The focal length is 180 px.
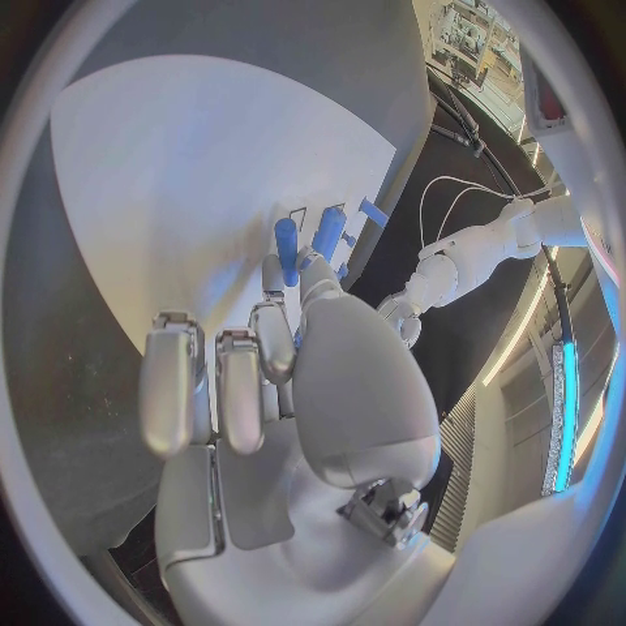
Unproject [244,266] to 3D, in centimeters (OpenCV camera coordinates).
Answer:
(-4.6, -2.7, 12.4)

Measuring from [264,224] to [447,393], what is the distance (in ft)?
4.735

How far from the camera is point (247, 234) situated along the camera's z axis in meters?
0.107

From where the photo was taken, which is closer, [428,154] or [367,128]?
[367,128]

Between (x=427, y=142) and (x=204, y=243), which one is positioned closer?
(x=204, y=243)

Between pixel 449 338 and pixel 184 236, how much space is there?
1.338m

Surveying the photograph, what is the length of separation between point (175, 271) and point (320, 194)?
0.131m

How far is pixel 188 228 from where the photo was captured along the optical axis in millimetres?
71

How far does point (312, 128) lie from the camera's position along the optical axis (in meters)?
0.095

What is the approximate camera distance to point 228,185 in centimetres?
7.7

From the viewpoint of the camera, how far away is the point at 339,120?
0.354 feet

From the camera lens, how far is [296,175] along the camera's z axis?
0.369 ft

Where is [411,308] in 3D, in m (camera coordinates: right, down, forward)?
(0.218, -0.007, 0.331)

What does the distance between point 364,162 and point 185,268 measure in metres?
0.214

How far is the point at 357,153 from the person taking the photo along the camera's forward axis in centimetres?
15.8

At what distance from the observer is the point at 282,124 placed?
0.254 ft

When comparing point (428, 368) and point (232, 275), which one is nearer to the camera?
point (232, 275)
